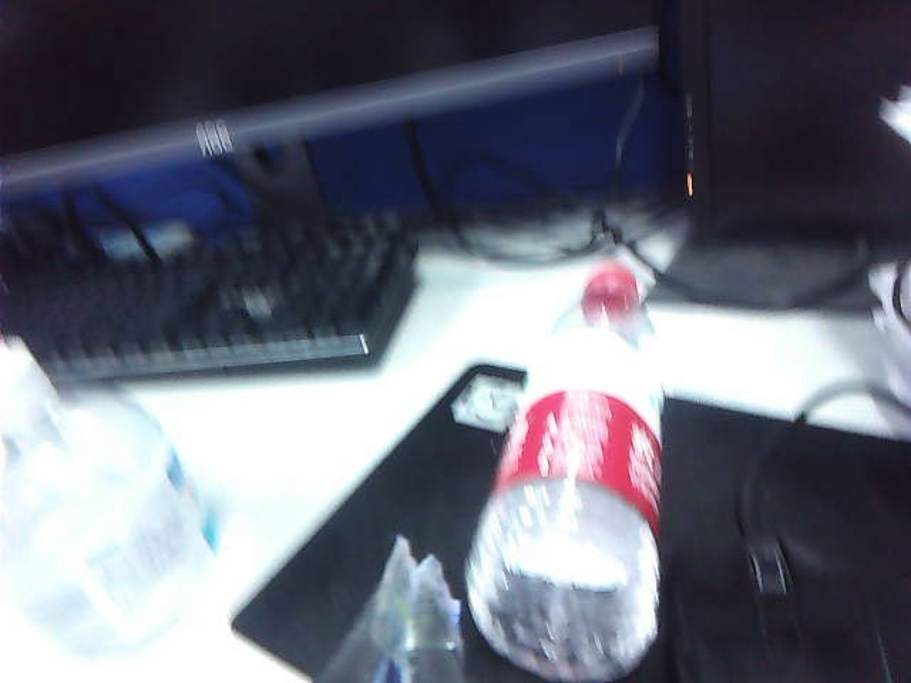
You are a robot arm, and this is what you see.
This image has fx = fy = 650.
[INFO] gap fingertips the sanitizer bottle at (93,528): 21.3 centimeters
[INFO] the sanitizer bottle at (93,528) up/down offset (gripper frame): 11.5 centimeters down
